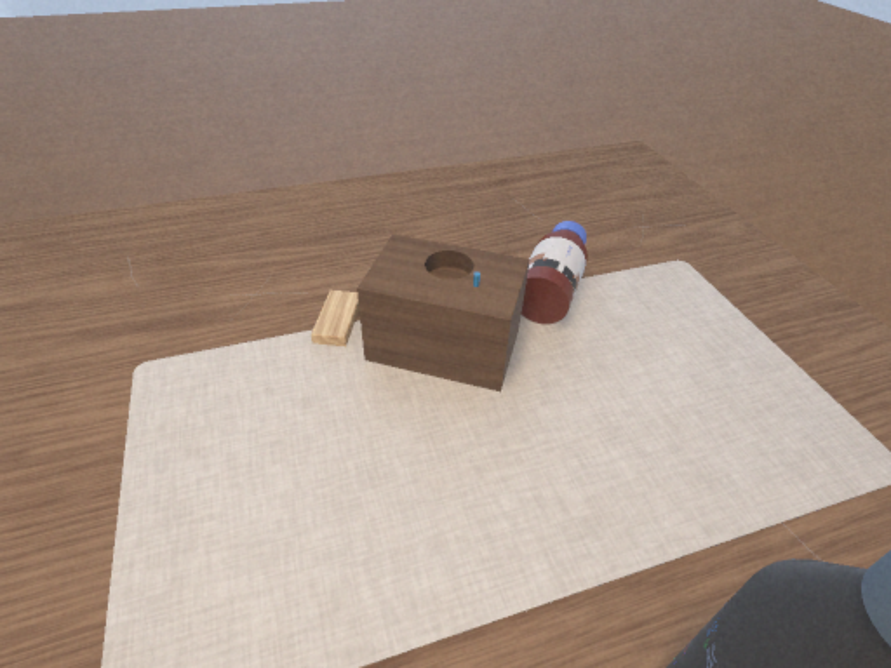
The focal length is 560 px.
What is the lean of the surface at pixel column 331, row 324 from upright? 90°.
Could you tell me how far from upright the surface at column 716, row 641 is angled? 0°.
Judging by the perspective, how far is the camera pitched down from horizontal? 43°.
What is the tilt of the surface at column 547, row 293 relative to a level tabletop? 90°.
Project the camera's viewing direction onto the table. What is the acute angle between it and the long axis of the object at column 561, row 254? 21°.
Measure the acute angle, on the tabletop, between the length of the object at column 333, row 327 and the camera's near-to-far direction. 5°.
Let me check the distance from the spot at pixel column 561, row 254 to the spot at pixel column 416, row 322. 5.4 inches.
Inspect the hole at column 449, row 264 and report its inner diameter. 1.3 inches.
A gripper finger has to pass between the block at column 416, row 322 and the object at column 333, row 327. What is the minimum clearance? 0.7 inches.
